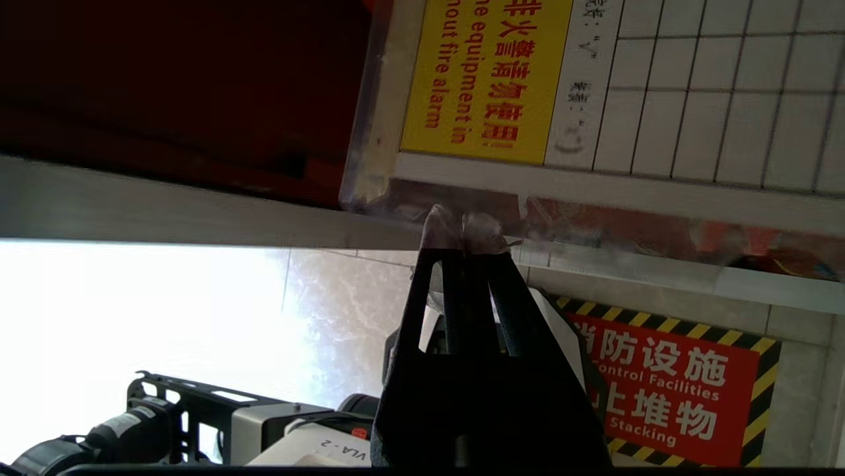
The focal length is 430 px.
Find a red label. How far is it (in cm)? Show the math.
Pixel: (678, 377)
Edges: (642, 445), (665, 332)
Apparent span = √((665 - 642)² + (445 - 332)²) = 115 px
Physical span ≈ 31.3 cm
Depth = focal length · physical span / apparent span = 430 · 31.3 / 115 = 117.0 cm
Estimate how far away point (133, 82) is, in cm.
14.8
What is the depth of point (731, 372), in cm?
103.8
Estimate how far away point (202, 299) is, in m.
1.95
